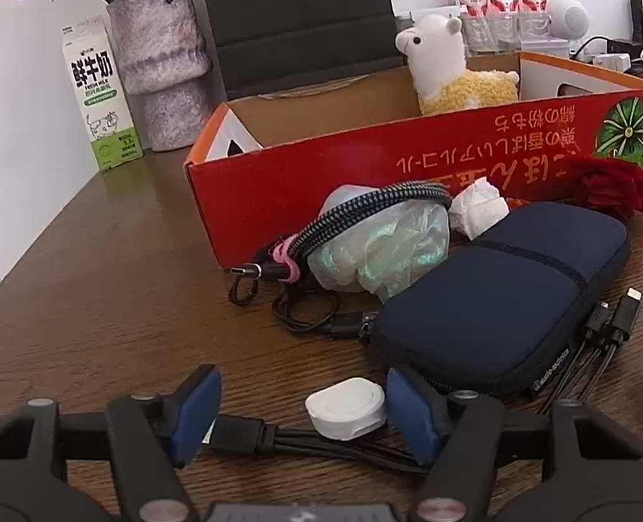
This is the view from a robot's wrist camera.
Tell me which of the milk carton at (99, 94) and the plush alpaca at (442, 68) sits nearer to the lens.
The plush alpaca is nearer.
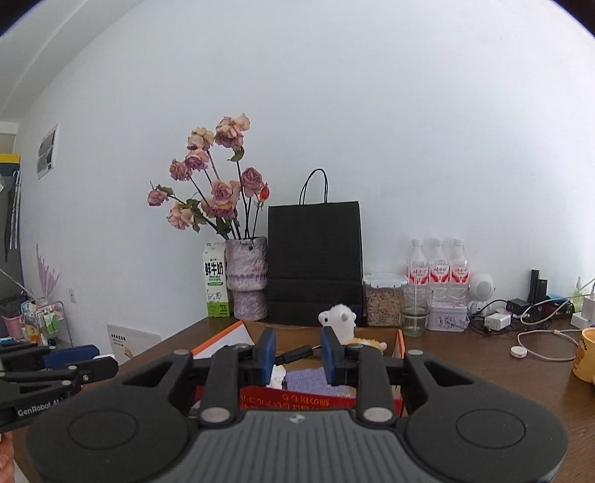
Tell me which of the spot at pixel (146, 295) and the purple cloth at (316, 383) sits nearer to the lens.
The purple cloth at (316, 383) is nearer.
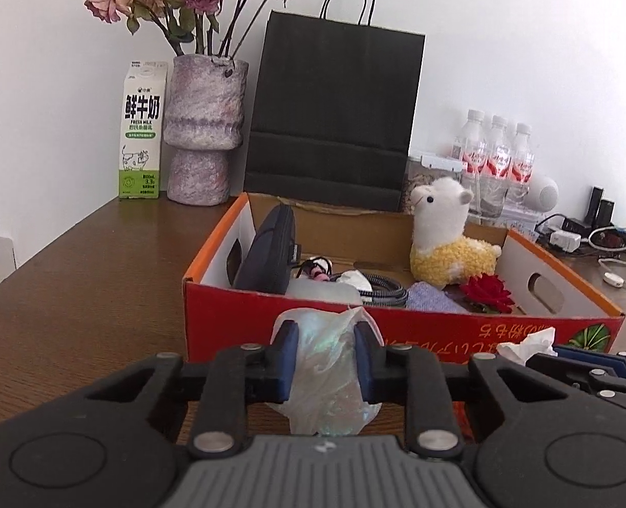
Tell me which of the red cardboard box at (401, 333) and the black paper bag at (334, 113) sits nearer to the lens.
The red cardboard box is nearer.
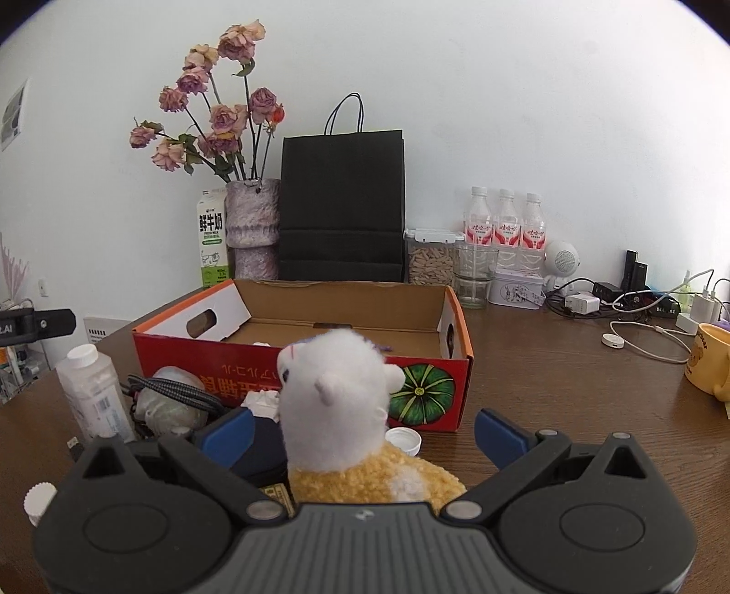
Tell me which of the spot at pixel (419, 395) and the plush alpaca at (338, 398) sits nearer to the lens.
The plush alpaca at (338, 398) is nearer.
